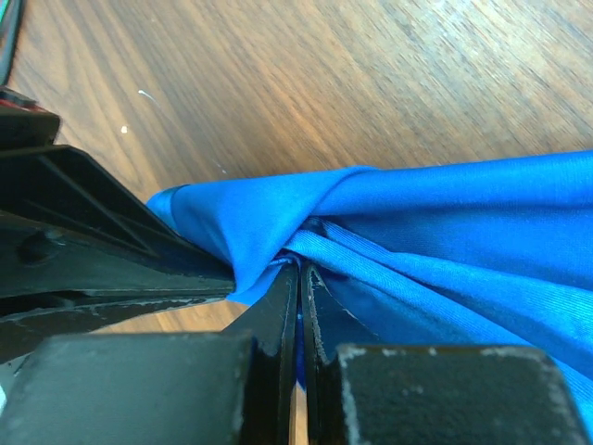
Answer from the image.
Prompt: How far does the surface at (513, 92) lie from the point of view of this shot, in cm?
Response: Along the camera's viewing axis, the surface at (513, 92) is 11.2 cm out.

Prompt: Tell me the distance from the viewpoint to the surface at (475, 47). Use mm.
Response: The estimated depth of the surface at (475, 47) from the camera is 115 mm.

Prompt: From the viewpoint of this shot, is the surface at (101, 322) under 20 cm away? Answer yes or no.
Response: Yes.

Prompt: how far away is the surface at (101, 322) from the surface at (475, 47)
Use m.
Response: The 3D distance between the surface at (475, 47) and the surface at (101, 322) comes to 0.144 m.

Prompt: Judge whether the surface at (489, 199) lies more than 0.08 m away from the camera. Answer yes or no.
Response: Yes.

